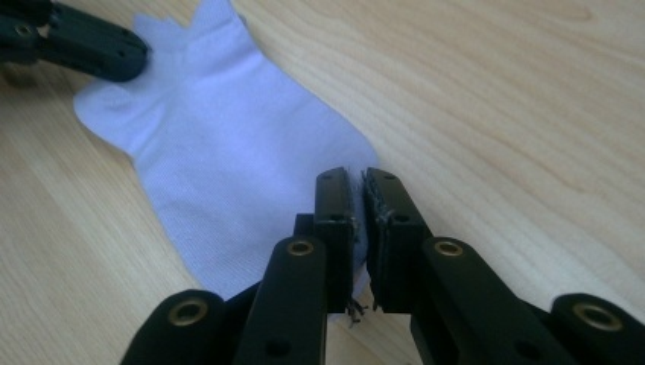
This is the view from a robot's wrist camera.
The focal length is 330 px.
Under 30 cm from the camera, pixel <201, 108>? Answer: Yes
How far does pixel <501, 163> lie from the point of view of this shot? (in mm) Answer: Approx. 157 mm
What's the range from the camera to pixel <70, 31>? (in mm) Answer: Approx. 151 mm
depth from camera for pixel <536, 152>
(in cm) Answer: Approx. 15.8 cm
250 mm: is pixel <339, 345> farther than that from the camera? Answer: No
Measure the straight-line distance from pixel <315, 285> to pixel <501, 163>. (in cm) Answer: Approx. 13.3 cm
